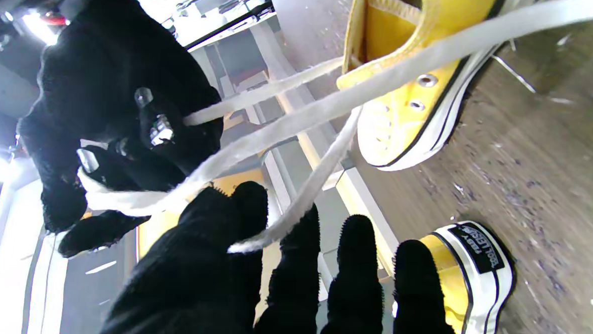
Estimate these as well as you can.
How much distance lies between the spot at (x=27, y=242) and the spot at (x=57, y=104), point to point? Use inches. Around 34.9 inches.
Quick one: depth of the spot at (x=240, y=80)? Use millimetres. About 871 millimetres from the camera.
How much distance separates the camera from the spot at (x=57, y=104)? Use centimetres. Roughly 12.3 centimetres.
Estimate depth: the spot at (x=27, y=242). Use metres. Close to 0.699 metres.
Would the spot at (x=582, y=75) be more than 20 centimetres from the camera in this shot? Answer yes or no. no
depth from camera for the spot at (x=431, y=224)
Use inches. The spot at (x=431, y=224) sits about 12.2 inches away.
